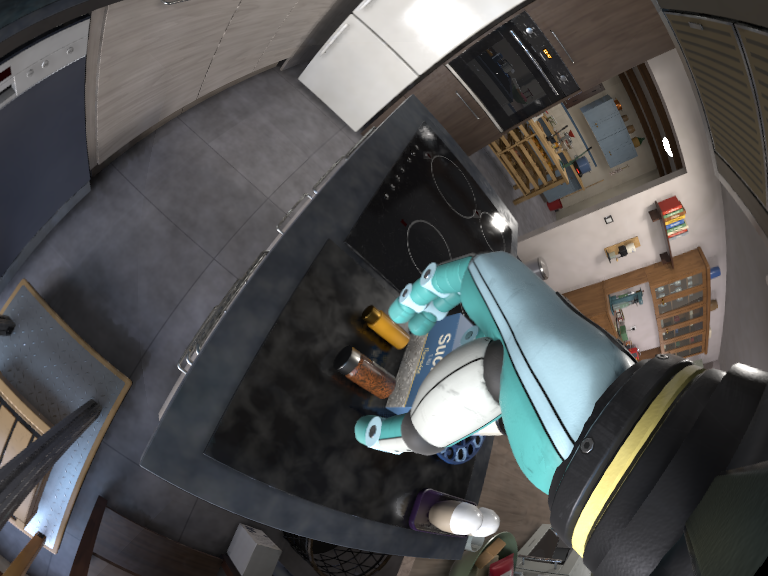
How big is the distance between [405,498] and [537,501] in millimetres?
986

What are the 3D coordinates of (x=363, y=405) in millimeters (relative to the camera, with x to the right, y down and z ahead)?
(-32, 183, 465)

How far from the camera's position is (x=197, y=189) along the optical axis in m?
1.239

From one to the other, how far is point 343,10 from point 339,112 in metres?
0.790

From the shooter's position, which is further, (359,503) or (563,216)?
(563,216)

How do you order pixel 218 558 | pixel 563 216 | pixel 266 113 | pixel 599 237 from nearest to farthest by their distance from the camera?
1. pixel 218 558
2. pixel 266 113
3. pixel 599 237
4. pixel 563 216

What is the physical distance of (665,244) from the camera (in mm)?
2308

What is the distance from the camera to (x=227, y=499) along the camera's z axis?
292 mm

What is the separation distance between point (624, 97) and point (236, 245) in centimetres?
615.9

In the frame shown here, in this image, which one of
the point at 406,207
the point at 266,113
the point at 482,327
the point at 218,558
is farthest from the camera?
the point at 266,113

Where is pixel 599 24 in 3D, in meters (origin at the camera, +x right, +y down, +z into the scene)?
(1.163, -1.422, 0.969)

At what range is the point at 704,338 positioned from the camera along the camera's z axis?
2.507 metres

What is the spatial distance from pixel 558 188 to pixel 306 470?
6.066 meters

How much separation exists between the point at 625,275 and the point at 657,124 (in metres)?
2.460

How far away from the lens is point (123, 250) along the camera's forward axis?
37.50 inches

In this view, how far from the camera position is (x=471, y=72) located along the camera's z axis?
1527mm

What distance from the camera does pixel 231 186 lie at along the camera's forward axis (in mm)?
1366

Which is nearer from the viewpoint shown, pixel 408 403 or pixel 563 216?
pixel 408 403

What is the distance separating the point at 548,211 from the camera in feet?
17.795

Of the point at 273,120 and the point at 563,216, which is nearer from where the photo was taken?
the point at 273,120

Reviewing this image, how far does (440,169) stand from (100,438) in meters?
1.352

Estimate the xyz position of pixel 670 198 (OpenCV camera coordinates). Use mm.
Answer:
(2633, -822, 1944)

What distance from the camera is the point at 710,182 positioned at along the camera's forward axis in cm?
162.4
